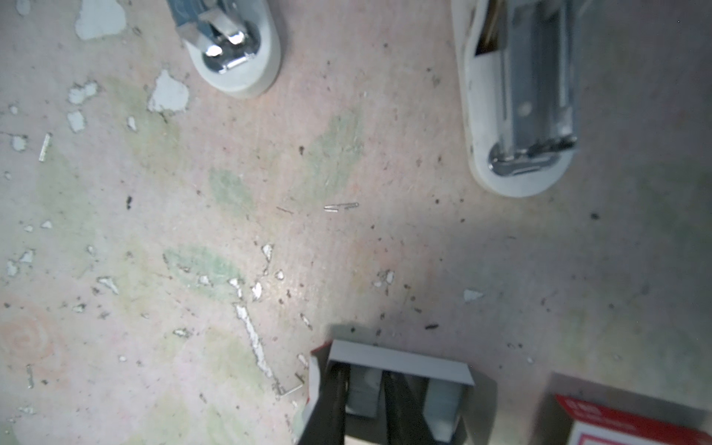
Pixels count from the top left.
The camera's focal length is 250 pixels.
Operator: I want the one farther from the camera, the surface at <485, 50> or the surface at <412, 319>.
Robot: surface at <412, 319>
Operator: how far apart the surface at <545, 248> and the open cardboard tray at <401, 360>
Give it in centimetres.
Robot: 6.2
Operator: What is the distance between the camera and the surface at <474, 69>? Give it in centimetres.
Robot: 7.0
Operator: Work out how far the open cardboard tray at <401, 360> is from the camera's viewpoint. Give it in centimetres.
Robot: 9.2
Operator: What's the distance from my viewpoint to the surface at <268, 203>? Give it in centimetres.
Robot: 9.3
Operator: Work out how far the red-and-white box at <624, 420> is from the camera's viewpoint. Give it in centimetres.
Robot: 8.4
